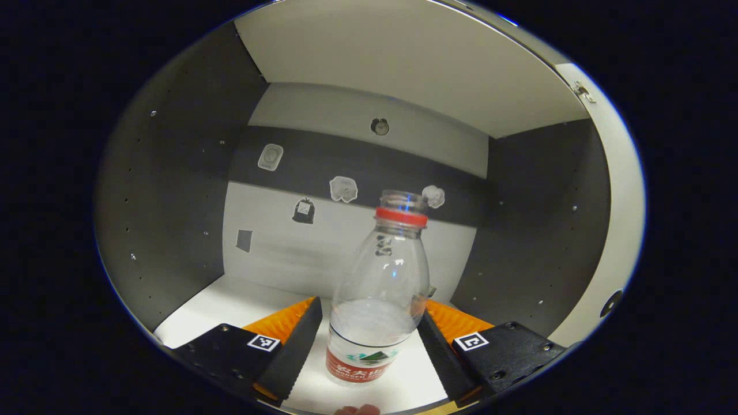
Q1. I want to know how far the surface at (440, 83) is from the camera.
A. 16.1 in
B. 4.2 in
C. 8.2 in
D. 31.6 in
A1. C

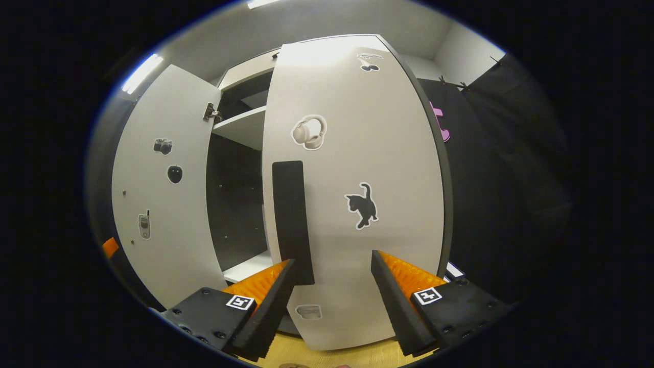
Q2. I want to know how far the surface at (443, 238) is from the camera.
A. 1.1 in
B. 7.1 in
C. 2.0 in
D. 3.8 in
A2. B

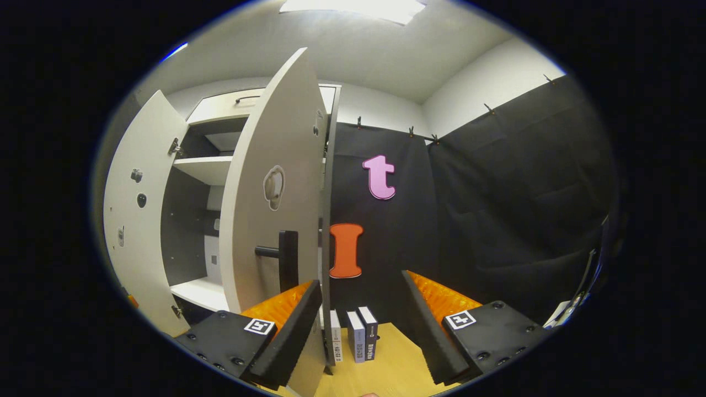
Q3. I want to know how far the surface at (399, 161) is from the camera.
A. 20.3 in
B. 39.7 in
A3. B

